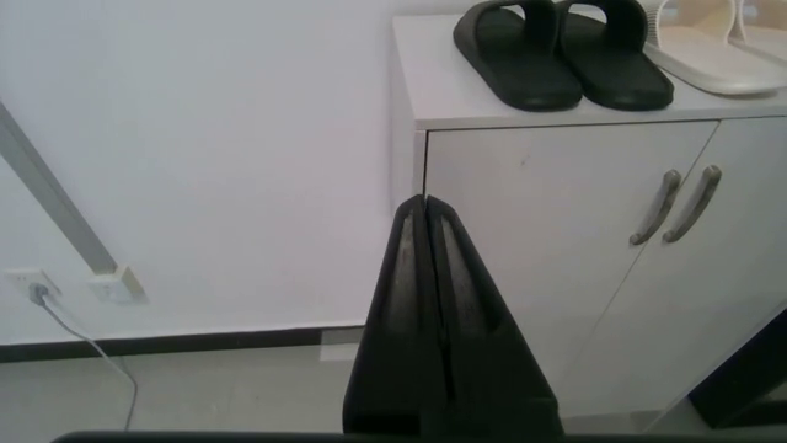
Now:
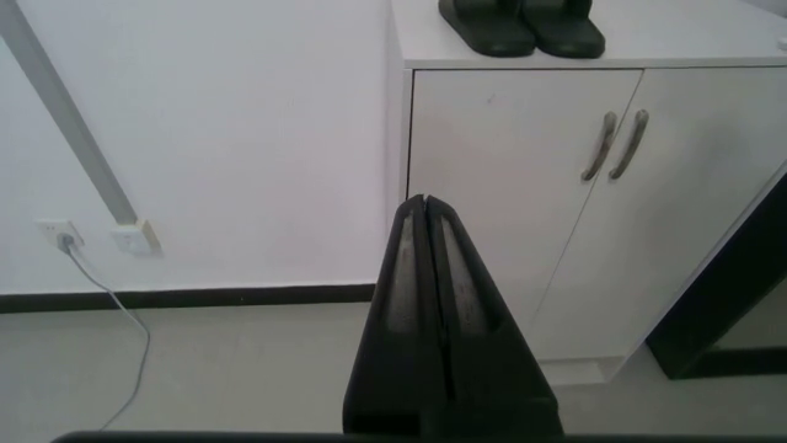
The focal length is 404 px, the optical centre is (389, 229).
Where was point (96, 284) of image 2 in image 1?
[74, 334]
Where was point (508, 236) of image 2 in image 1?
[538, 305]
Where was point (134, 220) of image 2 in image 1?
[113, 269]
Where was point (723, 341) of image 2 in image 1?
[777, 393]
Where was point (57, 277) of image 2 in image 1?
[33, 327]
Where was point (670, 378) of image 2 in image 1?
[712, 427]
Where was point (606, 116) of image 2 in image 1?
[667, 174]
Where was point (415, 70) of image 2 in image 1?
[429, 131]
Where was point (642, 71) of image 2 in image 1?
[718, 123]
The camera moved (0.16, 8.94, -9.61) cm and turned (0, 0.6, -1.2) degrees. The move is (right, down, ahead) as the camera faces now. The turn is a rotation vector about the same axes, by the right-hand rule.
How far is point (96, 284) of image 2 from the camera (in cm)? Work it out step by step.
In image 1: (74, 334)
Lens distortion: small
Without the rotation = (74, 334) rotated by (0, -0.6, 1.2) degrees = (65, 328)
Disparity in y = 328 - 284 = 44 px
Pixels from centre = 328 - 229 = 99 px
Depth = (focal length * move down - pixels from centre * move ahead) / disparity = (404 * 8.94 - 99 * (-9.61)) / 44 = (3611.76 - (-951.39)) / 44 = 4563.15 / 44 = 103.7 cm
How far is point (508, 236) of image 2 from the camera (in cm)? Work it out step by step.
In image 1: (538, 305)
Lens distortion: small
Without the rotation = (538, 305) rotated by (0, -0.6, 1.2) degrees = (532, 308)
Disparity in y = 308 - 236 = 72 px
Pixels from centre = 308 - 229 = 79 px
Depth = (focal length * move down - pixels from centre * move ahead) / disparity = (404 * 8.94 - 79 * (-9.61)) / 72 = (3611.76 - (-759.19)) / 72 = 4370.95 / 72 = 60.7 cm
